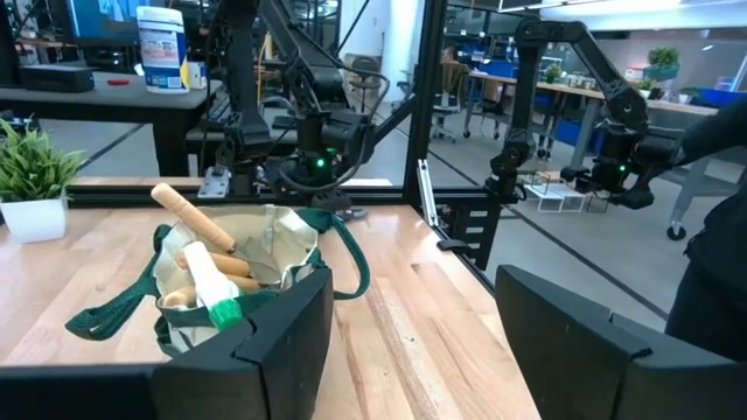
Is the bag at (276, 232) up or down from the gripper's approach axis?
down
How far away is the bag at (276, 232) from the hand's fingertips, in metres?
0.305 m
